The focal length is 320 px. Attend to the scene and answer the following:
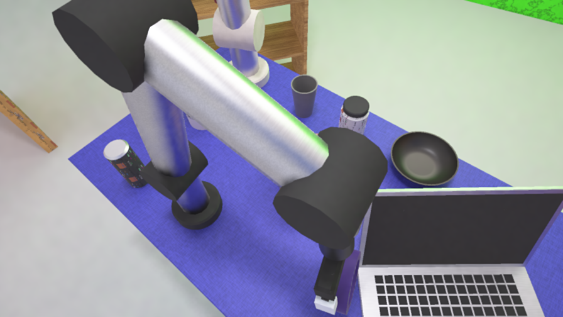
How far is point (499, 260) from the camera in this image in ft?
2.035

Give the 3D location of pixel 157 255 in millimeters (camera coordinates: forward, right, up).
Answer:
(1413, -545, -426)

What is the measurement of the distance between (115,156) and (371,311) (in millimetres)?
594

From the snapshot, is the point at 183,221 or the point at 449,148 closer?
the point at 183,221

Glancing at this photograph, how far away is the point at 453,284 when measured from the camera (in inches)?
24.32

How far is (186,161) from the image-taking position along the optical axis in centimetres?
53.8

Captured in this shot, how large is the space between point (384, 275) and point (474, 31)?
7.052 feet

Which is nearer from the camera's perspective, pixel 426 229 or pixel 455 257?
pixel 426 229

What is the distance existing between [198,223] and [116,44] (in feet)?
1.619

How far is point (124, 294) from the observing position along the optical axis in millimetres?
1330

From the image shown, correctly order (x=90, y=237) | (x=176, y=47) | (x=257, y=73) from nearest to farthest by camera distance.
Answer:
(x=176, y=47) → (x=257, y=73) → (x=90, y=237)

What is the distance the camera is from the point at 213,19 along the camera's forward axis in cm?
80.1

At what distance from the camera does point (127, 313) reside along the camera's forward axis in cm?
128.9

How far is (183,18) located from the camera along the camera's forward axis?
29.7 cm

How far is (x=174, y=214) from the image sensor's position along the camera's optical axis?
703mm

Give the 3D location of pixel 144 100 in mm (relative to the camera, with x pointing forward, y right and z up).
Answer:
(354, -151, 63)

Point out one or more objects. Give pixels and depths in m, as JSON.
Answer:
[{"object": "bowl", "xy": [424, 158], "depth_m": 0.785}, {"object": "can", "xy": [125, 162], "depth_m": 0.694}, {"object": "jar", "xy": [354, 114], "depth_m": 0.719}, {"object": "cup", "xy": [304, 99], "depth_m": 0.808}]

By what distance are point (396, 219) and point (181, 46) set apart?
45.3 cm
